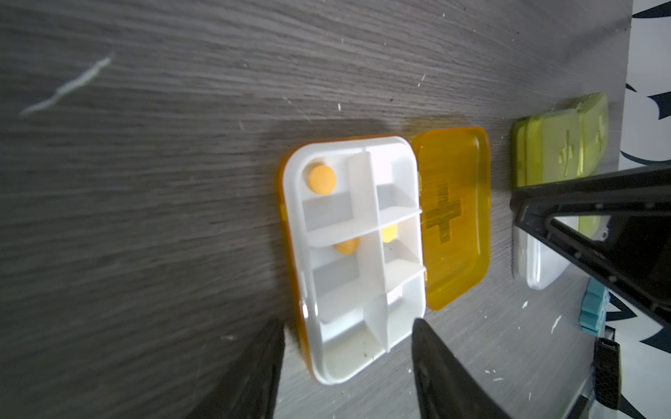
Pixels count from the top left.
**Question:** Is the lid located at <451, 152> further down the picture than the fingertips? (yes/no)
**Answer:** no

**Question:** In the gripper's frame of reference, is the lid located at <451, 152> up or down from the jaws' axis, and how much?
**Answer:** up 50 mm

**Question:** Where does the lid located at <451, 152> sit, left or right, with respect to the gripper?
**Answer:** right

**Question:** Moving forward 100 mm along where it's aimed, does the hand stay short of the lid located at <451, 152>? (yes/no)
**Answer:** no

